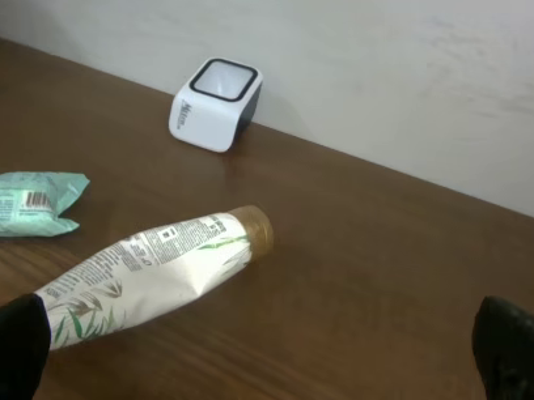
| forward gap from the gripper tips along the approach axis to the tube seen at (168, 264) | 0.17 m |
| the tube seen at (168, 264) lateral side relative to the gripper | left |
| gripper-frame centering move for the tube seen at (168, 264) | left: 0.06 m, down: 0.12 m |
